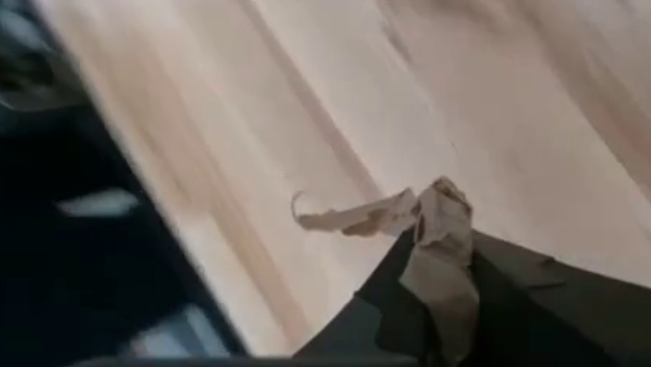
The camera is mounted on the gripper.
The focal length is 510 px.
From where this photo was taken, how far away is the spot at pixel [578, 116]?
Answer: approx. 16.6cm
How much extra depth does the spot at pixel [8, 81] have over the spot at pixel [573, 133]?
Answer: approx. 14.1cm
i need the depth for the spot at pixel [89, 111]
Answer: approx. 33.4cm
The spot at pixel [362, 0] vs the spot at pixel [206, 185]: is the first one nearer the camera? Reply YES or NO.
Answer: YES
